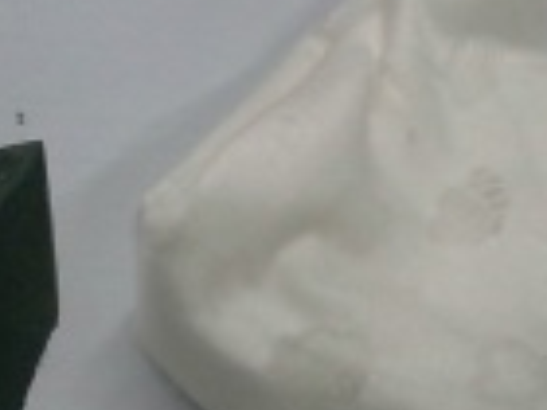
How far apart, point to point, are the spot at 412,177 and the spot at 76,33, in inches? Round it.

Somewhere around 3 in.

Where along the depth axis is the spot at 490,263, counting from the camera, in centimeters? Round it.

Somewhere near 17 cm.

